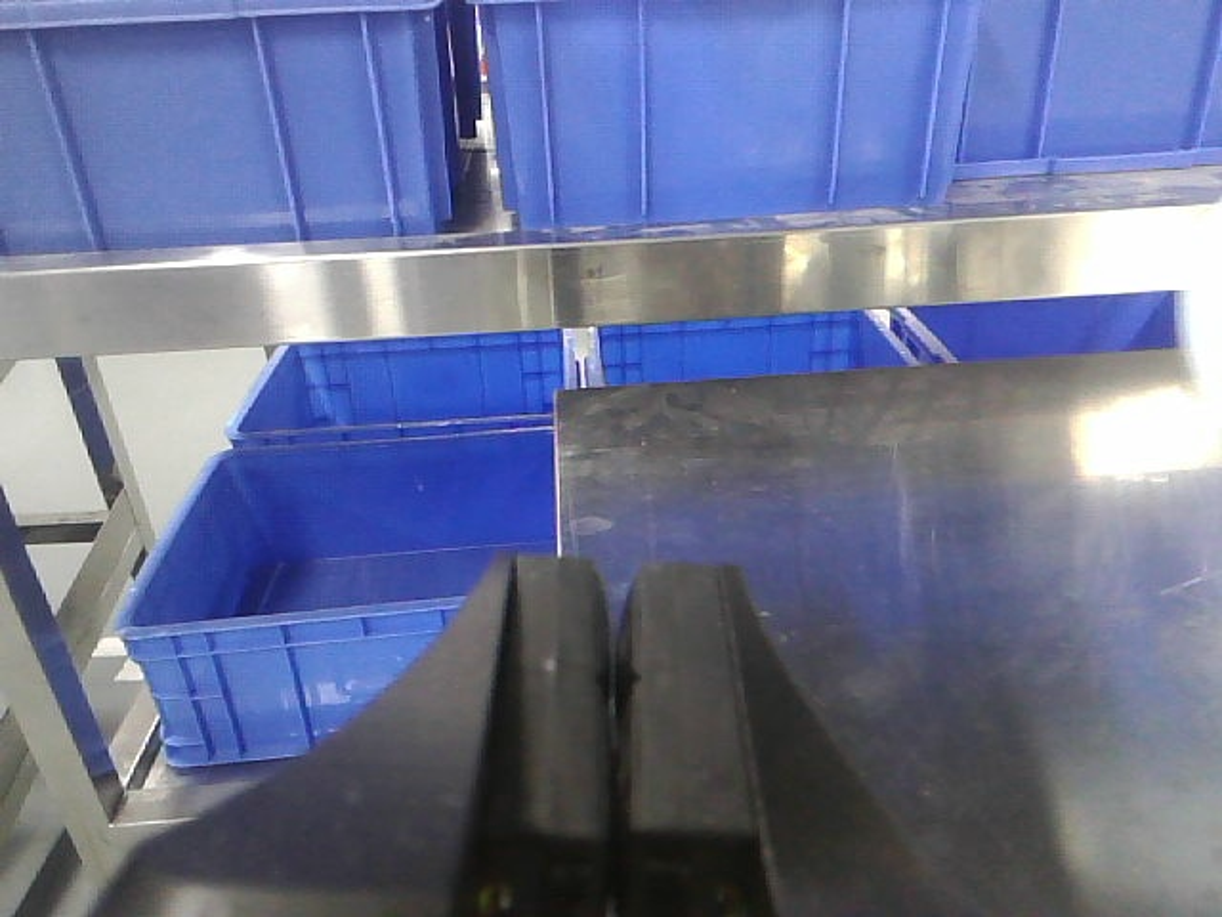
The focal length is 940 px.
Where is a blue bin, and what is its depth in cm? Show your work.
Pixel: (659, 109)
Edge pixels: (495, 114), (961, 114)
Apparent size = 961 - 495 = 466 px
Real size ≈ 31.5 cm
Depth = focal length · real size / apparent size = 940 · 31.5 / 466 = 63.5 cm
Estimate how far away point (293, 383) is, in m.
1.383
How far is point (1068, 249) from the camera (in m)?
0.613
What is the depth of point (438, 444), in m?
1.143
